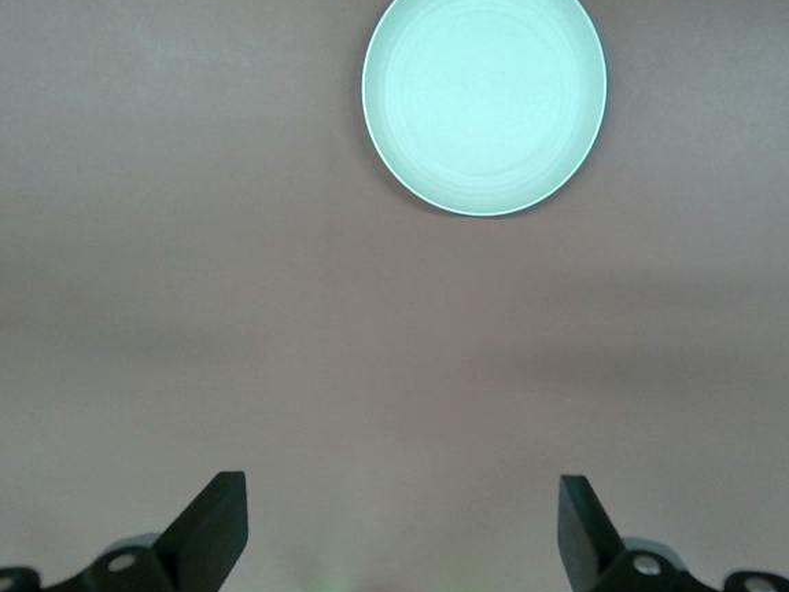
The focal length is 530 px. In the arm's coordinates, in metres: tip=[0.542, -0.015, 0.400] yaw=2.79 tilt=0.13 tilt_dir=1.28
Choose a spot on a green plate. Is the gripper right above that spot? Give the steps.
Green plate: pixel (482, 87)
Where the gripper would land: (424, 258)
Gap right in the picture: about 0.058 m
Gap up in the picture: about 0.166 m
Picture right, in the arm's axes = (cos(yaw), sin(yaw)) = (cos(2.79), sin(2.79)) = (-0.939, 0.344)
Picture up, in the arm's axes = (-sin(yaw), cos(yaw)) = (-0.344, -0.939)
Move = gap right * picture right + gap up * picture up = 0.058 * (-0.939, 0.344) + 0.166 * (-0.344, -0.939) = (-0.112, -0.136) m
New position = tip + move = (0.542, -0.015) + (-0.112, -0.136) = (0.430, -0.151) m
Distance to move = sqrt((-0.112)^2 + (-0.136)^2) = 0.176 m
Lined up (within 0.02 m)? 0.176 >= 0.02, so no
